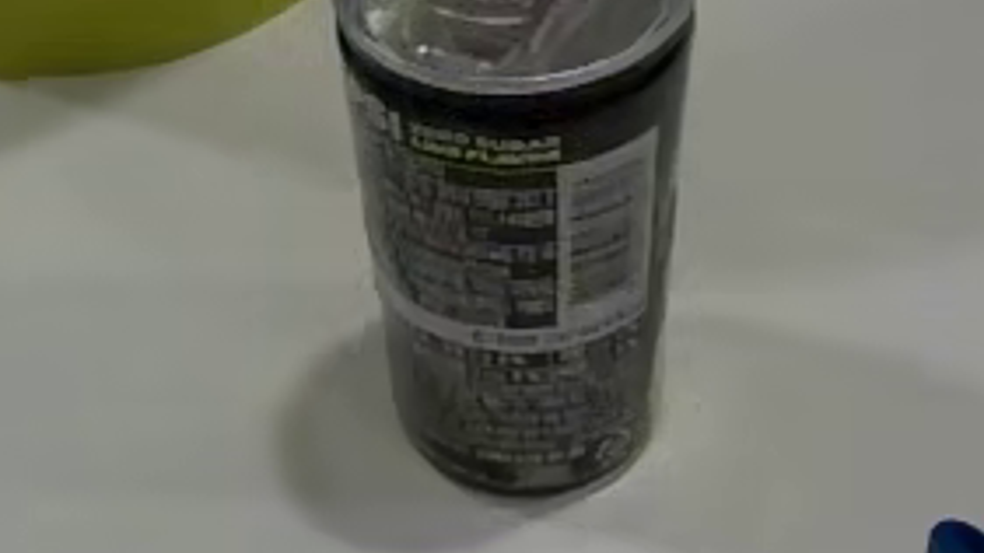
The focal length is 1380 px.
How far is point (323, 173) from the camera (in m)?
0.318
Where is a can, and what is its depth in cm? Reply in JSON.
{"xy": [516, 89], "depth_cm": 18.1}
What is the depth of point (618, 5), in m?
0.191
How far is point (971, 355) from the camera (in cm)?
26.8
